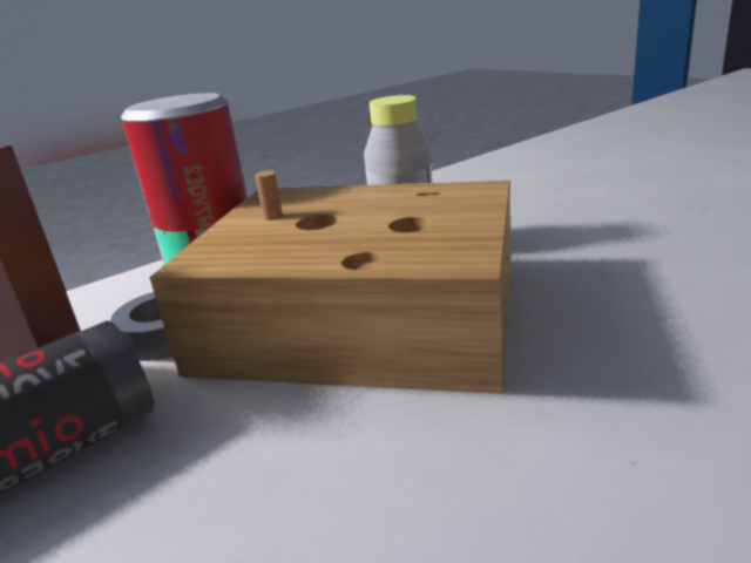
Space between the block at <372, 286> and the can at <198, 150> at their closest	0.8cm
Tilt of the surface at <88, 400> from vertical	16°
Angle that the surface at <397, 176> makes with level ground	89°
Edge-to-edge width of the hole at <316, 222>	2.4cm
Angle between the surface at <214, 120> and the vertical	0°
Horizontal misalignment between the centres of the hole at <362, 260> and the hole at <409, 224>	4.8cm
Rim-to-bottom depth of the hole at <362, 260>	0.5cm
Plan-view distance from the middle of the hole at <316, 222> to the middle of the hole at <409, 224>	5.4cm
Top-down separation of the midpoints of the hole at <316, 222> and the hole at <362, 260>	6.5cm
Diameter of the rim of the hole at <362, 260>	2.0cm
